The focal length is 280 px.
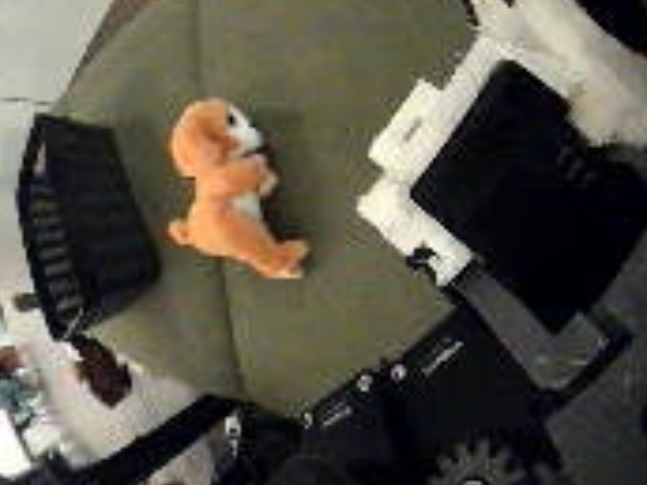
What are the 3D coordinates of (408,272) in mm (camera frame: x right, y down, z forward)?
(83, 30, 277)

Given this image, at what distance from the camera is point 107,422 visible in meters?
1.888

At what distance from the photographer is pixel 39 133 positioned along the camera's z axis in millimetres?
335

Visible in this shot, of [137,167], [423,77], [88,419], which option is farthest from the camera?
[88,419]

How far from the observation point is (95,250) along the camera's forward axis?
312 millimetres

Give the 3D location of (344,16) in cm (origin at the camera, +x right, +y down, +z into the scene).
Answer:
(3.0, -24.3, 25.0)

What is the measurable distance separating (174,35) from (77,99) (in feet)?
1.378

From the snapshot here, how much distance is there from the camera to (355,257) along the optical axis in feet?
0.966

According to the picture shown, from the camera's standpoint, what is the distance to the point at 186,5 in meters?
0.324

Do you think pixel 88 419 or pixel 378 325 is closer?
pixel 378 325

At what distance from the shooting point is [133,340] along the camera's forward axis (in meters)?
0.507

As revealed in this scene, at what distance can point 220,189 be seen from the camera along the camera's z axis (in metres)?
0.242

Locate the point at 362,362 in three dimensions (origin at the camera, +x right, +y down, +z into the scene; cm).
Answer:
(4.7, 13.6, 31.2)

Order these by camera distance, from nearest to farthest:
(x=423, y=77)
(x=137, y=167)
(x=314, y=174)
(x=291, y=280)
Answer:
(x=423, y=77) < (x=314, y=174) < (x=291, y=280) < (x=137, y=167)

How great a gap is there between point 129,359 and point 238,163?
1.903 ft

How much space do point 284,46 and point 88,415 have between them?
3801 millimetres

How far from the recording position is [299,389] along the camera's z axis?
1.167 feet

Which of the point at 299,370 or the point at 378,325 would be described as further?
the point at 299,370

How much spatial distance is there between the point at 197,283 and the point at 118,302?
149 mm

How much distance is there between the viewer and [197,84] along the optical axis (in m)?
0.337

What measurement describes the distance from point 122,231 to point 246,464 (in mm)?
605

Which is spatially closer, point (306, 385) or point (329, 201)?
point (329, 201)

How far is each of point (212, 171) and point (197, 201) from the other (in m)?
0.037
